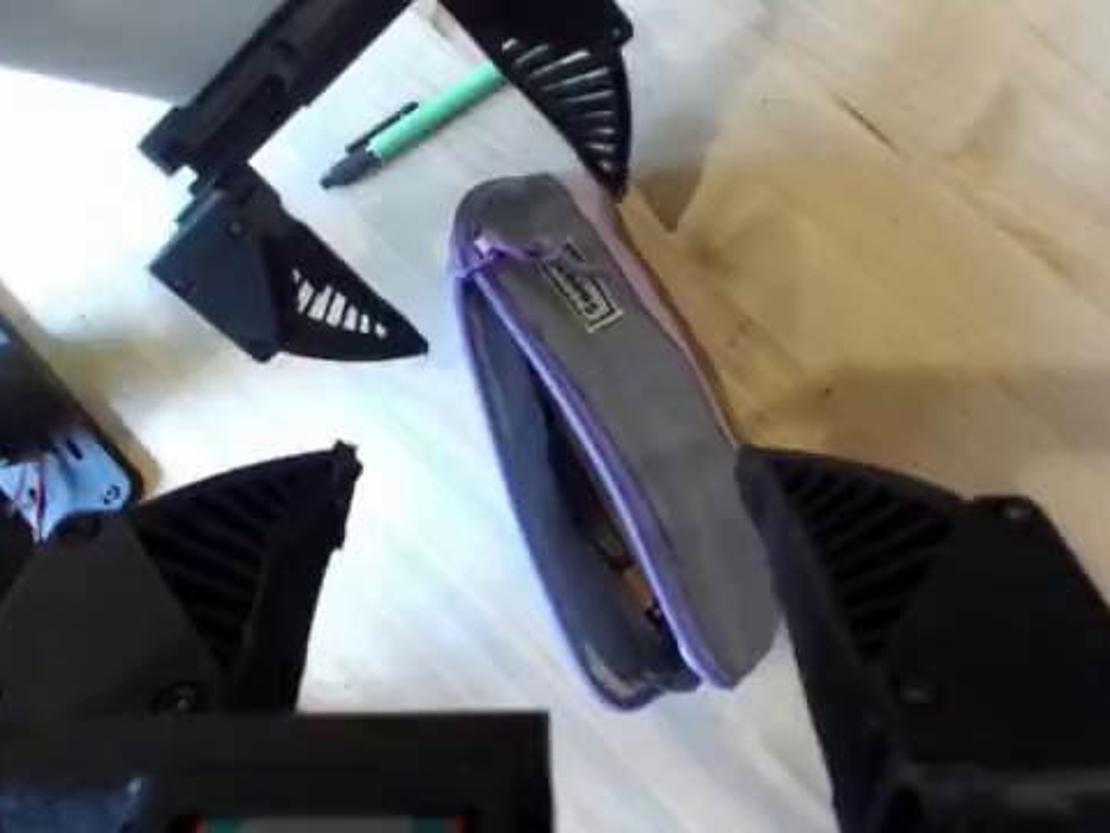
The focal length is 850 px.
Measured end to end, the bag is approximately 220 millimetres.
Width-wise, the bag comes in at 88 millimetres.
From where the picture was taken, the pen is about 411 millimetres away.
